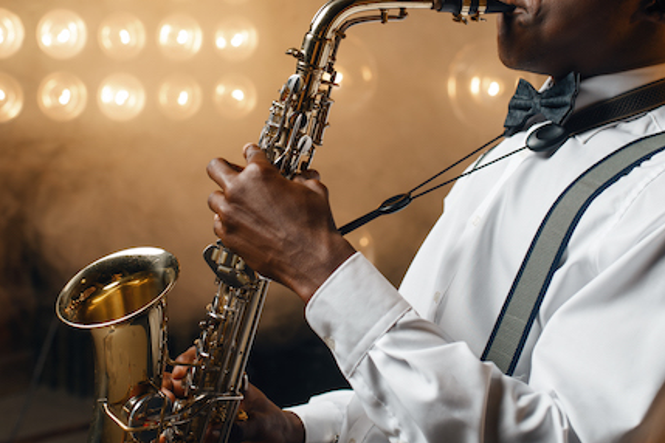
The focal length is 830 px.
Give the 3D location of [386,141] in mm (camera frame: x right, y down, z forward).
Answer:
(249, -368, 3776)

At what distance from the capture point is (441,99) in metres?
3.64

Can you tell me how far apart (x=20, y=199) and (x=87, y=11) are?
1532mm

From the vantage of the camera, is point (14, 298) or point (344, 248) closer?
point (344, 248)

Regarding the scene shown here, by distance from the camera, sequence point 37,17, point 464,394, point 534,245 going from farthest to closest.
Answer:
1. point 37,17
2. point 534,245
3. point 464,394

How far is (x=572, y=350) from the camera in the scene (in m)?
1.12

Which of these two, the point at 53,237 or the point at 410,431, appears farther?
the point at 53,237

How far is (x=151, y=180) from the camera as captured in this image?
13.2 ft

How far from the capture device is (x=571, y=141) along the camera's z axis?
1.43m

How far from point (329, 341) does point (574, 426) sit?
339 mm

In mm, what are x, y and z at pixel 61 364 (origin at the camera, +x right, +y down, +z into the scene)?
(-1546, 810, 4768)

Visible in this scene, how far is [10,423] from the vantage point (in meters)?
4.38

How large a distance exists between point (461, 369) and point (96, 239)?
342 cm

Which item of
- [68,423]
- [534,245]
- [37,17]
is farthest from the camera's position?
[68,423]

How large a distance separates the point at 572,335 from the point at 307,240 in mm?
389

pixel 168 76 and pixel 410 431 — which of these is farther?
pixel 168 76

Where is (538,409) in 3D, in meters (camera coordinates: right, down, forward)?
(0.27, 0.24, 1.11)

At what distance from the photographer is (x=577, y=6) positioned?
1.37m

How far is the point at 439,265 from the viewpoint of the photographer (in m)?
1.48

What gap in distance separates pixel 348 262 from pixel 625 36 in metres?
0.64

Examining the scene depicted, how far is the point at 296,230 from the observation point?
4.03 ft

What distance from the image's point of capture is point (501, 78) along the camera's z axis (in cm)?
333

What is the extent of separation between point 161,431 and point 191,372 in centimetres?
12
